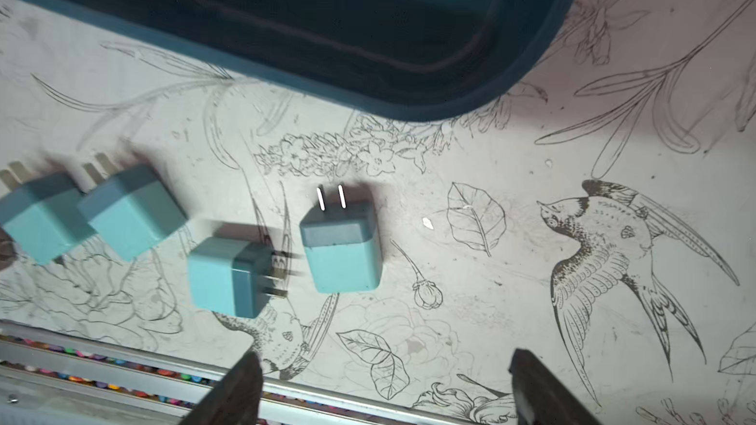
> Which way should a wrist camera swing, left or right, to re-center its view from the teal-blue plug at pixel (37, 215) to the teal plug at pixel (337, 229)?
right
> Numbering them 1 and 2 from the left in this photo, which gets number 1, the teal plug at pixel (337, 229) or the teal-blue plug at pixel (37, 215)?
the teal-blue plug
